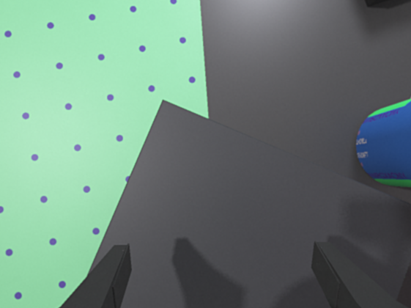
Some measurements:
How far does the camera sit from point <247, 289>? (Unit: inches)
Relative to the camera, point <247, 289> sits at a depth of 8.9 inches.
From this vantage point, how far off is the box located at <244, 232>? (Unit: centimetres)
Seen from the camera, the box located at <244, 232> lies at a depth of 22.8 centimetres.
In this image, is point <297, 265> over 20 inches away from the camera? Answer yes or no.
no
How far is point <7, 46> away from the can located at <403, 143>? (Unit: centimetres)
The vector from point <7, 46> to the can located at <403, 143> has a length of 34.0 centimetres.
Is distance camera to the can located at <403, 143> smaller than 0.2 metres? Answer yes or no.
no
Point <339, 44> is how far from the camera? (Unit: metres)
The distance from the camera to point <339, 44> is 0.312 metres.
